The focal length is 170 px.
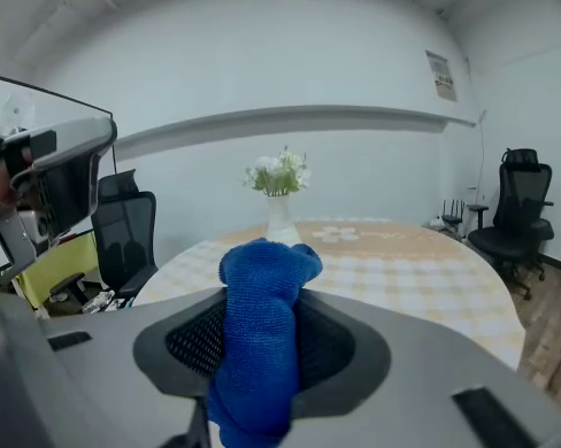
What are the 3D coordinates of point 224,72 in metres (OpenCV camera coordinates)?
(-0.392, -1.092, 0.943)

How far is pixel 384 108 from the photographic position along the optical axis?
1155mm

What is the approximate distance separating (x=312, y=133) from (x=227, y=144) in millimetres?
696

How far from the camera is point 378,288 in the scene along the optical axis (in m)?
0.342

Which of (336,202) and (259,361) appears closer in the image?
(259,361)

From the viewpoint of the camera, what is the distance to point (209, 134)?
120.2 centimetres

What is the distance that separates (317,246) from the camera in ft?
1.925

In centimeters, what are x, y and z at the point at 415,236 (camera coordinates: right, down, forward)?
(48.1, 5.2, 54.1)

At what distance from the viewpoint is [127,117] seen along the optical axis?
3.026ft

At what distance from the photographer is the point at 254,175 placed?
40.4 cm

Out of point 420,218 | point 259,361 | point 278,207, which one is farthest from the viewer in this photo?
point 420,218

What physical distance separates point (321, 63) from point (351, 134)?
631 millimetres

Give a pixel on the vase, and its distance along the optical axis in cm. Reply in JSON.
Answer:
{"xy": [279, 218], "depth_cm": 42.5}

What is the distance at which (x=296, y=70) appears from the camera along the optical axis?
996mm

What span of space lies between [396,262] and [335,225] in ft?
1.196

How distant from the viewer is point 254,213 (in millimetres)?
1394

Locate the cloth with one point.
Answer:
(262, 341)

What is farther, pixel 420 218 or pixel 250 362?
pixel 420 218

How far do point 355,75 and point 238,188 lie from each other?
4.388 feet
